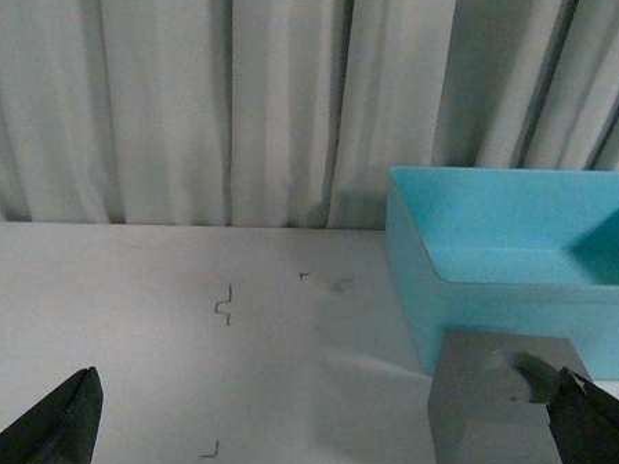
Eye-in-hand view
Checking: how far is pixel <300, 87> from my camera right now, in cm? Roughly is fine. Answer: approximately 60 cm
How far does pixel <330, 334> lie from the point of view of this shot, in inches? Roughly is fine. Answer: approximately 20 in
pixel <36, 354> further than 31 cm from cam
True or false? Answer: true
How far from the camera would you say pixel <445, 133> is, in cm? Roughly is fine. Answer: approximately 65 cm
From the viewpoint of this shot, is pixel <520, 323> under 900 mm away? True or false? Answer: true
